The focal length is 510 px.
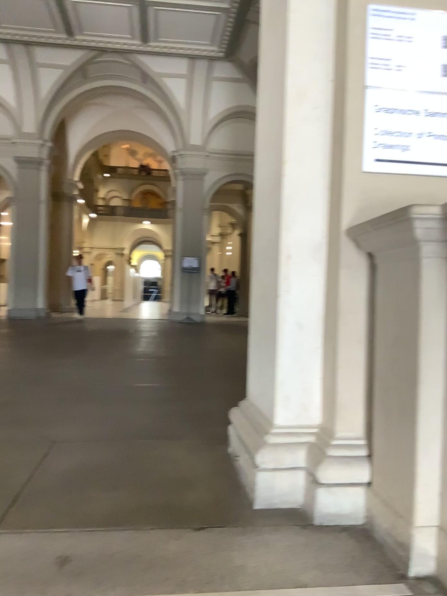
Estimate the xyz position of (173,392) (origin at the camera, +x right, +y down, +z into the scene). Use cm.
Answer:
(-38, 72, 390)

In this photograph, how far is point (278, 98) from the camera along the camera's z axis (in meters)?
1.95

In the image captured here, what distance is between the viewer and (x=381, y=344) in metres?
1.58

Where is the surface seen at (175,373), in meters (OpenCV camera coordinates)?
(-0.45, 0.70, 4.76)

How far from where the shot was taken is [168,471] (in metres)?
2.19

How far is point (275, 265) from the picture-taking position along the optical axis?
6.42ft

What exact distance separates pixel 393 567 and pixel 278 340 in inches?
32.2

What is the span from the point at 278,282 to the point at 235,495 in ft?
2.74

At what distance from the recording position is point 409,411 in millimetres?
1539

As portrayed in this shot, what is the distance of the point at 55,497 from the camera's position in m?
1.87

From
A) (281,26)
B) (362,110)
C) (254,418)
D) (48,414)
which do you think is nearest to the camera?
(362,110)

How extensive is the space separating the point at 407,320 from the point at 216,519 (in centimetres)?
93

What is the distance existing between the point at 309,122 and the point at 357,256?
1.80ft

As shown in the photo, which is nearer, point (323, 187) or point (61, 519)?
point (61, 519)

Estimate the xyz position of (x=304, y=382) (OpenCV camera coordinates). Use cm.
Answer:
(31, 32, 196)

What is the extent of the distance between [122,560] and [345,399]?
92 cm

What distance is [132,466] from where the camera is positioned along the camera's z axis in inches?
87.6

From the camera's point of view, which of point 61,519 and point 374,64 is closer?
point 61,519

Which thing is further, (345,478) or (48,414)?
(48,414)

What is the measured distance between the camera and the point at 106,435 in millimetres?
2684

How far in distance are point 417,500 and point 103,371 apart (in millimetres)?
3606

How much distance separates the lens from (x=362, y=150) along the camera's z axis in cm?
183

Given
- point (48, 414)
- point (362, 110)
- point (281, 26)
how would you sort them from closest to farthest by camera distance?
point (362, 110) < point (281, 26) < point (48, 414)
